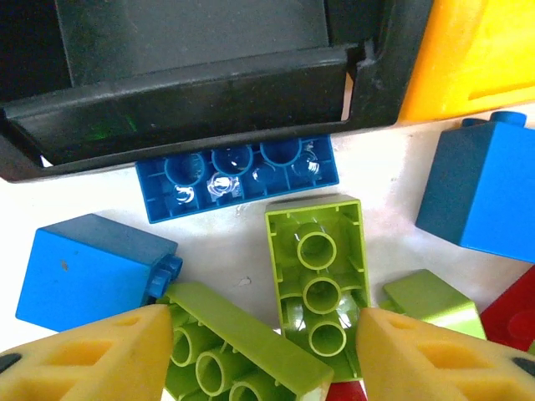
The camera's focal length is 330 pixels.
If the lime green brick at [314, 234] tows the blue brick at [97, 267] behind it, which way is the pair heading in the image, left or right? right
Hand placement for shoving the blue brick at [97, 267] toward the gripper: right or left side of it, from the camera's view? left
